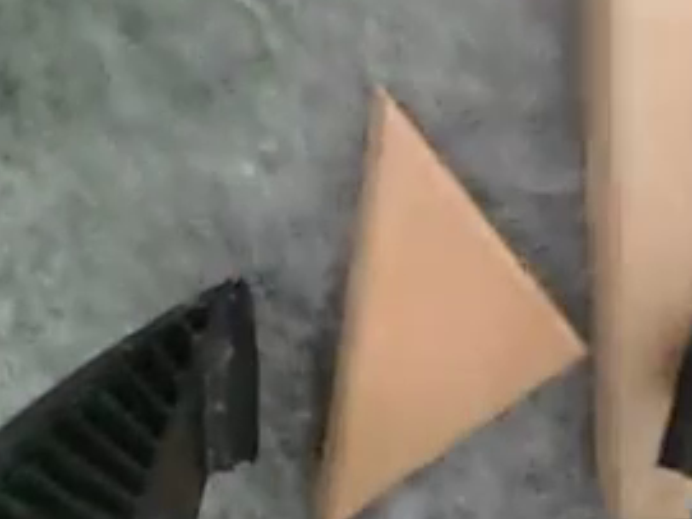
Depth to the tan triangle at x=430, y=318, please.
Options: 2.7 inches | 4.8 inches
4.8 inches
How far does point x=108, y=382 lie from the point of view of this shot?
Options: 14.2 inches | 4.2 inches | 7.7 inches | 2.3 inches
4.2 inches
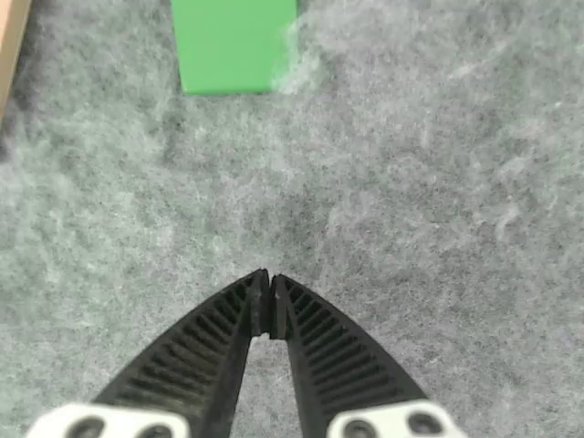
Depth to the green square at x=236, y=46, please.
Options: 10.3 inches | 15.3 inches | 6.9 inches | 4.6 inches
4.6 inches
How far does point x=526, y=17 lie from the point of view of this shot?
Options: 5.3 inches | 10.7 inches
5.3 inches
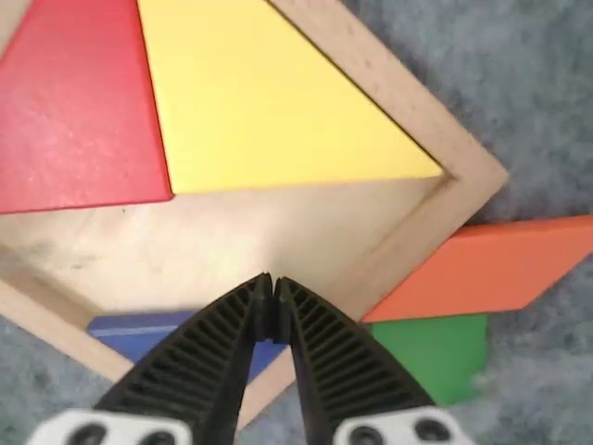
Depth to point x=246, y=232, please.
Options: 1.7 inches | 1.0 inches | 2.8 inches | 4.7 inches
4.7 inches
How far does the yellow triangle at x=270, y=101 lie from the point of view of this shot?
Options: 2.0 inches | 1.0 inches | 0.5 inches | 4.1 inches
4.1 inches
